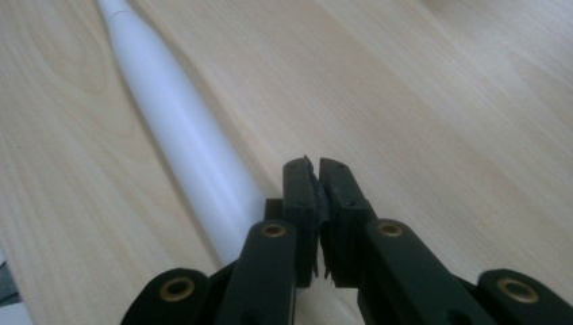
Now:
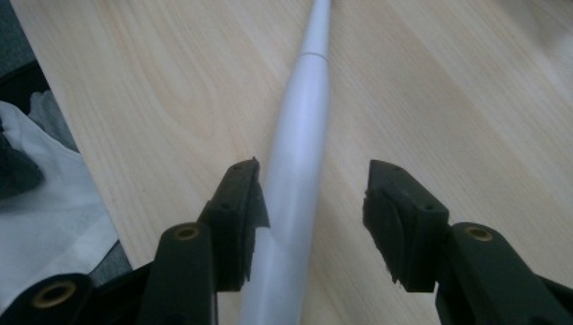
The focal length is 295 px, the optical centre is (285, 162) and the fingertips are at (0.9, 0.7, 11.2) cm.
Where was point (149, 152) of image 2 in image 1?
[29, 111]
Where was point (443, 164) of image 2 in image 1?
[345, 106]
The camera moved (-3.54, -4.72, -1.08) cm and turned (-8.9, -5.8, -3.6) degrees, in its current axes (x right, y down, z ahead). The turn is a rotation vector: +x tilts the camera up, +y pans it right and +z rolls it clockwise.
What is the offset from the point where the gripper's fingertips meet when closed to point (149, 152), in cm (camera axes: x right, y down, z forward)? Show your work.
In image 1: (29, 111)
Lens distortion: small
With the camera's turn undone = (29, 111) rotated by (8.9, 5.8, 3.6) degrees = (73, 53)
Parallax in y = 53 − 152 = -99 px
Pixels from centre = 53 − 162 = -109 px
Depth = (focal length × move down − pixels from centre × move ahead) ÷ parallax = (295 × (-4.72) − (-109) × (-1.08)) ÷ (-99) = (-1392.4 − 117.72) ÷ (-99) = -1510.12 ÷ (-99) = 15.3 cm
Right of the camera = (x − centre x) × depth ÷ focal length = (149 − 285) × 15.3 ÷ 295 = -7.1 cm
Down from the camera = (y − centre y) × depth ÷ focal length = (152 − 162) × 15.3 ÷ 295 = -0.5 cm
Offset = (right, down, depth) − fingertips = (-7.1, -0.5, 15.3) − (0.9, 0.7, 11.2) = (-8.0, -1.2, 4.1) cm
Between the fingers? no
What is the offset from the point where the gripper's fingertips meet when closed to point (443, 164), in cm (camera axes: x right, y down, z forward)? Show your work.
In image 1: (345, 106)
Lens distortion: small
With the camera's turn undone = (345, 106) rotated by (8.9, 5.8, 3.6) degrees = (385, 60)
Parallax in y = 60 − 164 = -104 px
Pixels from centre = 60 − 162 = -102 px
Depth = (focal length × move down − pixels from centre × move ahead) ÷ parallax = (295 × (-4.72) − (-102) × (-1.08)) ÷ (-104) = (-1392.4 − 110.16) ÷ (-104) = -1502.56 ÷ (-104) = 14.4 cm
Right of the camera = (x − centre x) × depth ÷ focal length = (443 − 285) × 14.4 ÷ 295 = 7.7 cm
Down from the camera = (y − centre y) × depth ÷ focal length = (164 − 162) × 14.4 ÷ 295 = 0.1 cm
Offset = (right, down, depth) − fingertips = (7.7, 0.1, 14.4) − (0.9, 0.7, 11.2) = (6.8, -0.6, 3.2) cm
Between the fingers? no
